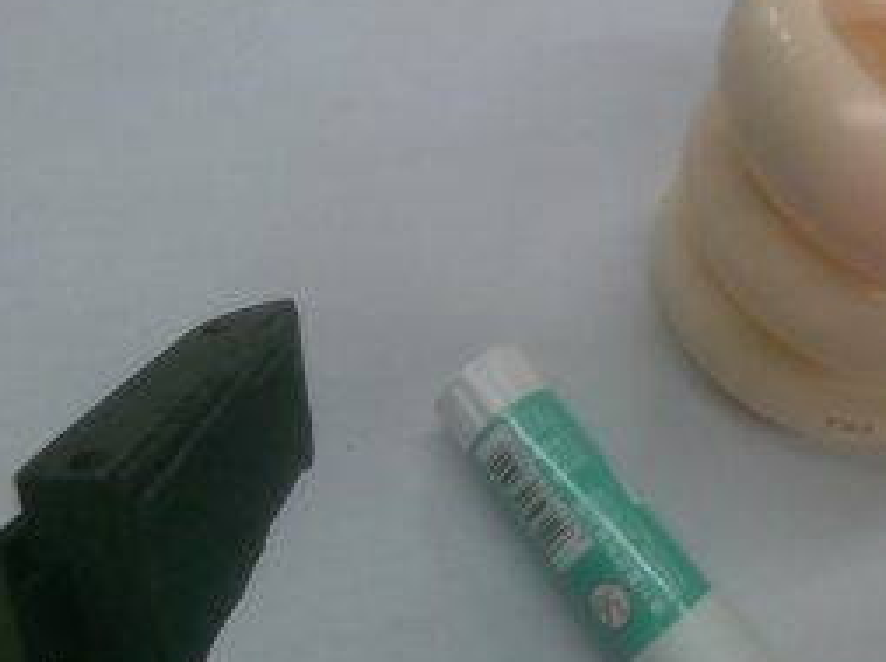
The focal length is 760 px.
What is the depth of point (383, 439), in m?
0.191
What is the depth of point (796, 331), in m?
0.167
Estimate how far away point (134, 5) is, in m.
0.263
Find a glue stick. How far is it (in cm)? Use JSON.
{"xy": [684, 646], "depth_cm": 15.2}
